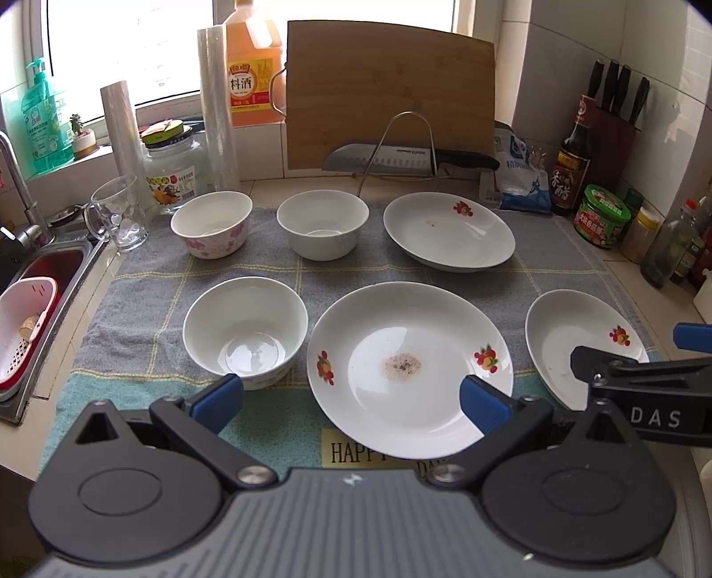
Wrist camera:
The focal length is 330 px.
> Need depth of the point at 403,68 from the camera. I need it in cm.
42.8 cm
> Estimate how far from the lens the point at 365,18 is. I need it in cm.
49.9 cm
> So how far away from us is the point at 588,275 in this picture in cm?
41.2 cm
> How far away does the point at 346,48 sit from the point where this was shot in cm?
40.2 cm
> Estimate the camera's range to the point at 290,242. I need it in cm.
38.3 cm
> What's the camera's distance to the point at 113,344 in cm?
29.7 cm
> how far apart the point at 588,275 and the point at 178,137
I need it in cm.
66.2 cm
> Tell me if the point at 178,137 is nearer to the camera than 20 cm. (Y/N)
N
